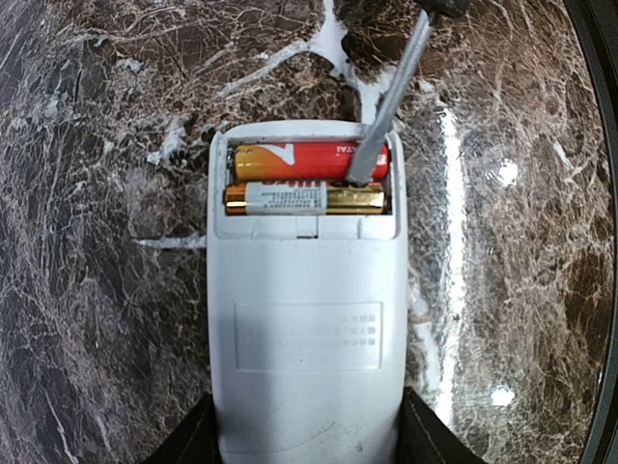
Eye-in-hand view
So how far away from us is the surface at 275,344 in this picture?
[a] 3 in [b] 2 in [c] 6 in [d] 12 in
[a]
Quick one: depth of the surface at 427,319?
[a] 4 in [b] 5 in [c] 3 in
[a]
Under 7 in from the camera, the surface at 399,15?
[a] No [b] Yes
[b]
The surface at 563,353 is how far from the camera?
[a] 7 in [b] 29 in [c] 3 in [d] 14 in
[c]
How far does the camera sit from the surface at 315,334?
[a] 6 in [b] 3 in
[b]
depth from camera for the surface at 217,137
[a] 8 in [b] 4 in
[b]
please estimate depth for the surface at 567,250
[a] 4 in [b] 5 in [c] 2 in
[a]
